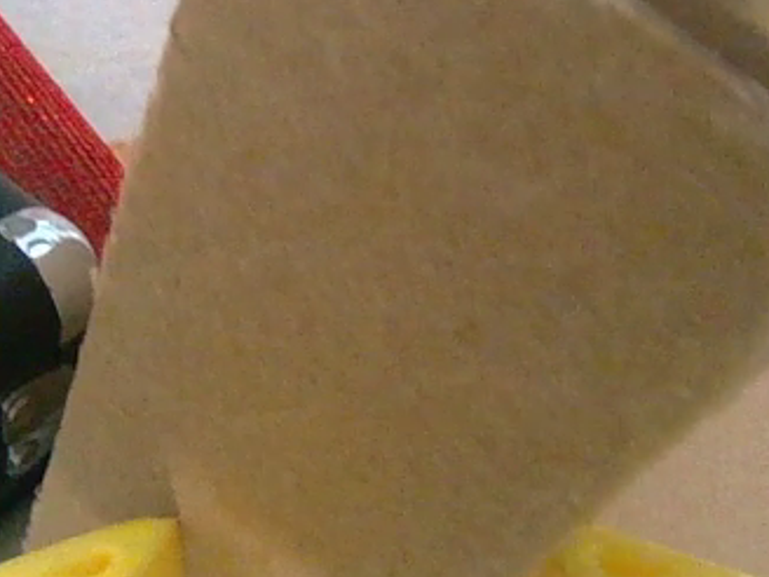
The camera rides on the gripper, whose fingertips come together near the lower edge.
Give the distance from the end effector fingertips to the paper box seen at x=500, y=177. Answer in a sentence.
The straight-line distance between the gripper tips and the paper box seen at x=500, y=177 is 5.3 centimeters.
